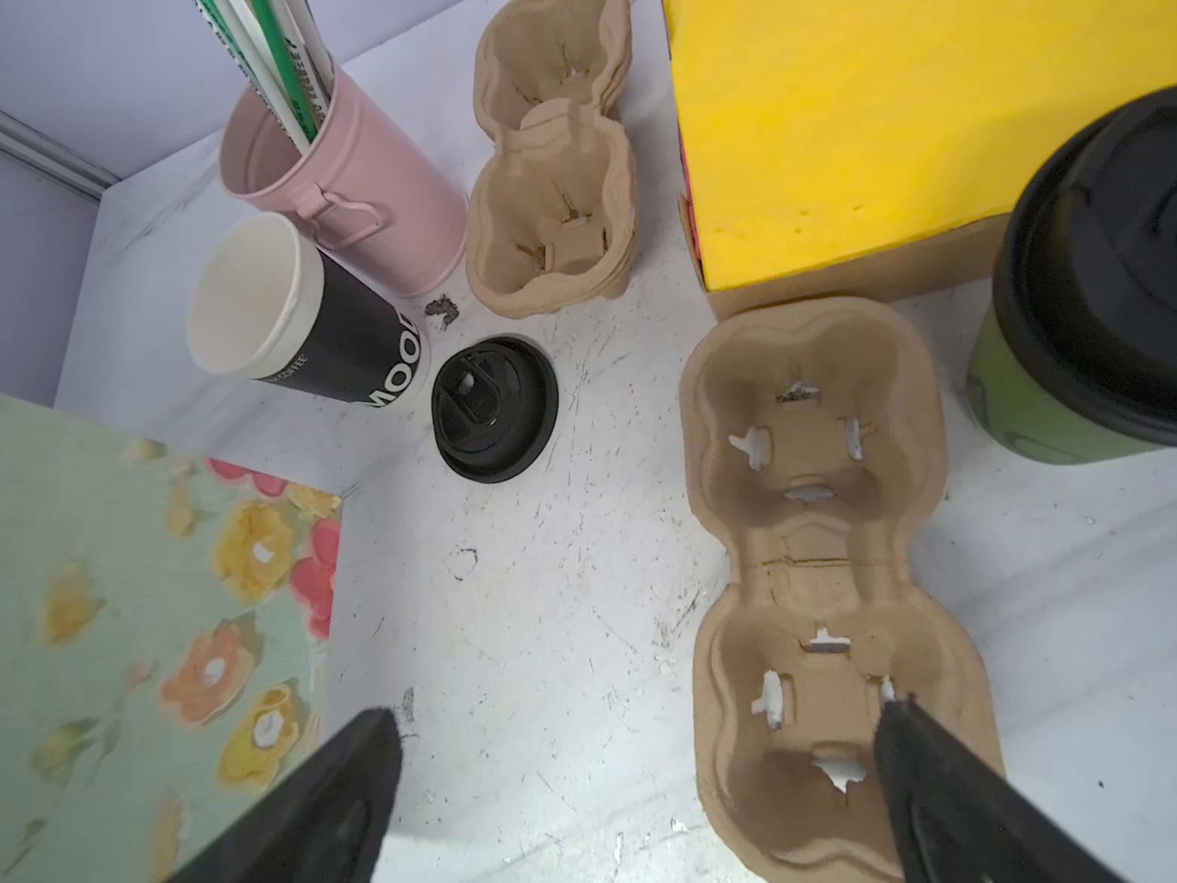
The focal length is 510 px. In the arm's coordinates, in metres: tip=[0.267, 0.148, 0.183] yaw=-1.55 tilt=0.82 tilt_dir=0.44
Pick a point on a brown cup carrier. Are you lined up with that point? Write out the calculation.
Brown cup carrier: at (552, 235)
Where the gripper would land if lowered vertically: (764, 645)
Gap right in the picture ≈ -0.117 m
Gap up in the picture ≈ 0.230 m
Picture right, in the arm's axes = (cos(yaw), sin(yaw)) = (cos(-1.55), sin(-1.55)) = (0.021, -1.000)
Picture up, in the arm's axes = (-sin(yaw), cos(yaw)) = (1.000, 0.021)
Move = gap right × picture right + gap up × picture up = -0.117 × (0.021, -1.000) + 0.230 × (1.000, 0.021) = (0.228, 0.122) m
Target = tip + move = (0.267, 0.148) + (0.228, 0.122) = (0.495, 0.270) m
Length of the move = √(0.228² + 0.122²) = 0.259 m
Lined up (within 0.02 m)? 0.259 ≥ 0.02, so no
